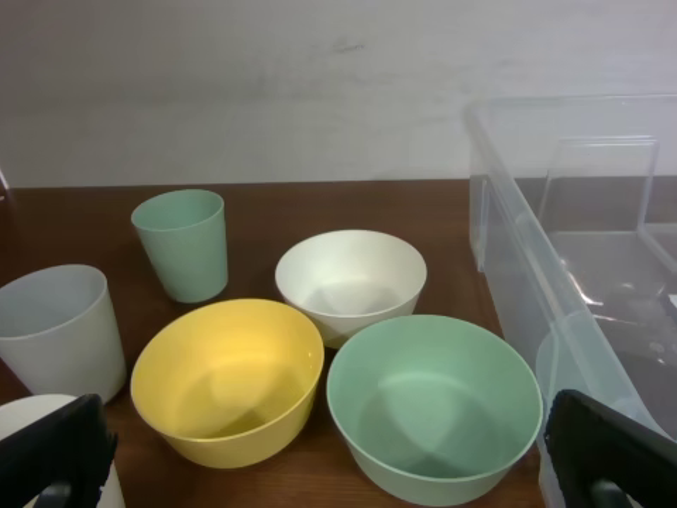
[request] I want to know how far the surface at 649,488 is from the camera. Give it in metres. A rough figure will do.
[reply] 0.07 metres.
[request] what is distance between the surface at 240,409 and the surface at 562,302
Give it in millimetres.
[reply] 205 millimetres.
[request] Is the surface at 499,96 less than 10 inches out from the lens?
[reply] No.
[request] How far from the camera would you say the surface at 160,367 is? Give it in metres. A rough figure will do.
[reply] 0.27 metres.
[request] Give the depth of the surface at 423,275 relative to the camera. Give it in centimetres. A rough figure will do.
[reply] 35 centimetres.
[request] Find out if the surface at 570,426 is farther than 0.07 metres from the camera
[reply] Yes.
